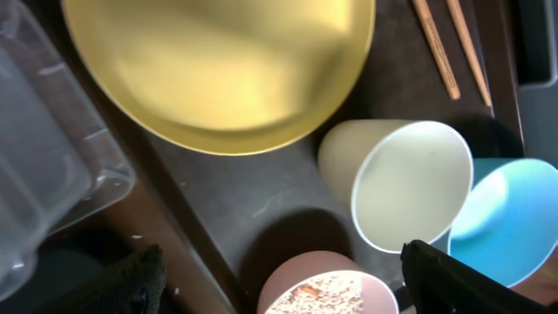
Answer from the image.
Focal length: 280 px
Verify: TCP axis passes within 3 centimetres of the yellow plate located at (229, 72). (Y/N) N.
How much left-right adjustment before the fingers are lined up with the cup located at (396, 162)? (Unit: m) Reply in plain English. The left/right gap between the gripper fingers and the cup located at (396, 162) measures 0.09 metres right.
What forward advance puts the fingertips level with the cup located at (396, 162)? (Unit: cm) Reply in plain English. The gripper's remaining advance to be level with the cup located at (396, 162) is 12 centimetres.
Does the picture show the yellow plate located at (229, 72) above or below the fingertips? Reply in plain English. In the picture, the yellow plate located at (229, 72) is above the fingertips.
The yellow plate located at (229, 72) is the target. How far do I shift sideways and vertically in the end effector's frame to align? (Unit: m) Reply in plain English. The alignment correction needed for the yellow plate located at (229, 72) in the gripper's own frame is 0.04 metres left and 0.04 metres up.
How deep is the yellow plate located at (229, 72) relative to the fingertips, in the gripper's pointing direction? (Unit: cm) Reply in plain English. Only counting the approach direction, the yellow plate located at (229, 72) is forward of the fingertip plane by 13 centimetres.
